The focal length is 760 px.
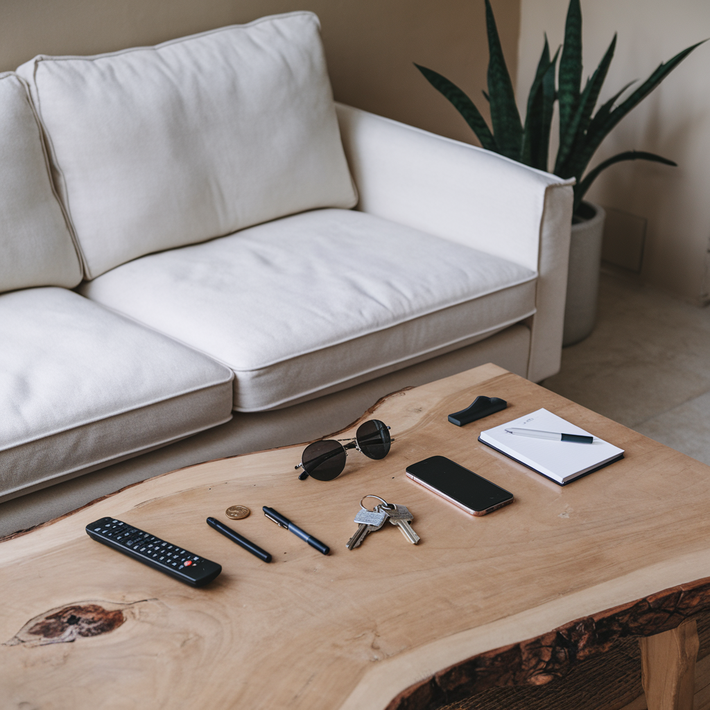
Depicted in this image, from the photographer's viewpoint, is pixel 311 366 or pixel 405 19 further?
pixel 405 19

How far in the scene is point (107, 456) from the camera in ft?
4.32

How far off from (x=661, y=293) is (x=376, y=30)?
1349mm

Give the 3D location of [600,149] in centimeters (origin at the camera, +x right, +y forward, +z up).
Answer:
(89, 277, 75)

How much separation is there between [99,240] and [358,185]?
0.78 m

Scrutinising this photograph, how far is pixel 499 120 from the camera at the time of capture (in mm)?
2180

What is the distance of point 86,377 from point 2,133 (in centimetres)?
67

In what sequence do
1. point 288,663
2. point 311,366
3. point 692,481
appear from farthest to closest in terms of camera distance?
1. point 311,366
2. point 692,481
3. point 288,663

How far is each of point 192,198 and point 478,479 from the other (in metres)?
1.13

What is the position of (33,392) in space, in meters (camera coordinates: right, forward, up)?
(-0.54, 1.28, -0.06)

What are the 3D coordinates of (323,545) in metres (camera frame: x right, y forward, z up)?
(-0.04, 0.94, -0.23)

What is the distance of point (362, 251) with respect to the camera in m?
1.81

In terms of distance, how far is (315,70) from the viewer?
206 centimetres

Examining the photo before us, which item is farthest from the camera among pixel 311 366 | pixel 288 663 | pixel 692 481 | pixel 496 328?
pixel 496 328

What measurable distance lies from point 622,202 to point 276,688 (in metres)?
2.43

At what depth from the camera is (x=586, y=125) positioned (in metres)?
2.14

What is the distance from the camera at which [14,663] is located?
79 cm

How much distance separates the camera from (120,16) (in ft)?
6.62

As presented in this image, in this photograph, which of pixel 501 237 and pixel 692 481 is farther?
pixel 501 237

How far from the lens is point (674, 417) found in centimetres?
202

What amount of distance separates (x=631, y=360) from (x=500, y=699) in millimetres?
1349

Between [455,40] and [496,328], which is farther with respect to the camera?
[455,40]

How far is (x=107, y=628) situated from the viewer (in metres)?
0.83
